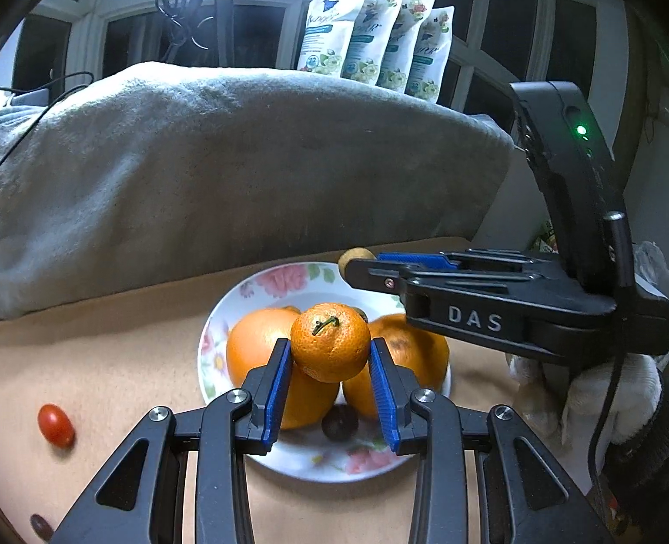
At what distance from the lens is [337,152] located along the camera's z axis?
0.692ft

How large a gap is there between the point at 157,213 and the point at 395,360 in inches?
7.26

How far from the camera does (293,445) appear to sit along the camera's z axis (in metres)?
0.13

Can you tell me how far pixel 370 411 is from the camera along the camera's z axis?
5.57 inches

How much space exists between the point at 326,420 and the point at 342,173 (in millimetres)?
195

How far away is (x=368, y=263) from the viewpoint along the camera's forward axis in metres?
0.15

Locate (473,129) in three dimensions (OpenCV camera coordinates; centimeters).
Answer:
(16.6, -17.2, 25.6)

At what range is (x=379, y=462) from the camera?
12.3cm

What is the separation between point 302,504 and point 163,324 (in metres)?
0.17

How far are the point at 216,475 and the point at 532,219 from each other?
2.247 feet

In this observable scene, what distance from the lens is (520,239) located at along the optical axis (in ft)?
1.71

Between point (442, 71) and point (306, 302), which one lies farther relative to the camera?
point (442, 71)

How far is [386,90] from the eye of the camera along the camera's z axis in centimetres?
20.3

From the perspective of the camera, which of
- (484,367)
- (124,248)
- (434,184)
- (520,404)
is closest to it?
(520,404)

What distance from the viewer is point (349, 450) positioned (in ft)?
0.44

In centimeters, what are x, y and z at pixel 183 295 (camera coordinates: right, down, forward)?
(-13.0, 2.0, 20.4)

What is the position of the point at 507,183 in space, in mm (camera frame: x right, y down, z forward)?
(281, -145, 352)

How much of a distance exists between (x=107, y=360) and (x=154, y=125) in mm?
181

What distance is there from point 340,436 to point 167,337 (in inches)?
5.98

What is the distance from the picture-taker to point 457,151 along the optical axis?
0.27m

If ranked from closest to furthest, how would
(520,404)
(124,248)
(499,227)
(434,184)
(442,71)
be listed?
(520,404) → (124,248) → (434,184) → (442,71) → (499,227)

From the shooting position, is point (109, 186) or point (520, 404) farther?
point (109, 186)

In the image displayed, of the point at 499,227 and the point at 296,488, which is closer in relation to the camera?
the point at 296,488
